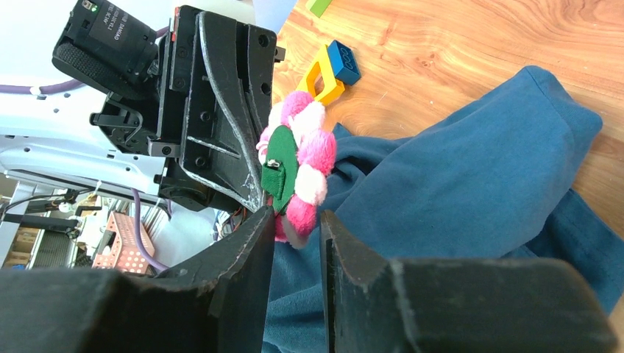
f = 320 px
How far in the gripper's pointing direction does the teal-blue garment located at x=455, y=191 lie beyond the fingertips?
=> 28 millimeters
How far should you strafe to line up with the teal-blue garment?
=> 91 millimeters right
